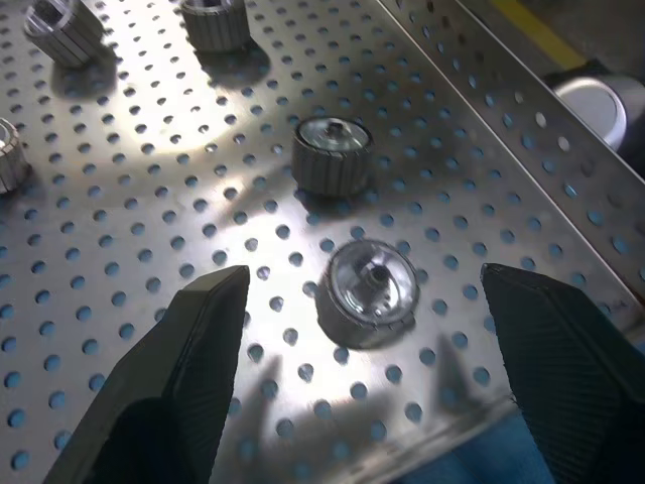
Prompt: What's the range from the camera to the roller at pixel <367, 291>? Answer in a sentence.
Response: From the lens, the roller at pixel <367, 291> is about 0.14 meters away.

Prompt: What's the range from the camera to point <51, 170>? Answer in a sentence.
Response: From the lens, point <51, 170> is about 0.19 meters away.

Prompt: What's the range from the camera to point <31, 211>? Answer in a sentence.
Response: From the lens, point <31, 211> is about 0.18 meters away.

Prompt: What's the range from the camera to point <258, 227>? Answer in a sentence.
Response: From the lens, point <258, 227> is about 0.18 meters away.

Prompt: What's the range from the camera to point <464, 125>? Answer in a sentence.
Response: From the lens, point <464, 125> is about 0.20 meters away.

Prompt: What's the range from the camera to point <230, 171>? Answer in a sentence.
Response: From the lens, point <230, 171> is about 0.19 meters away.

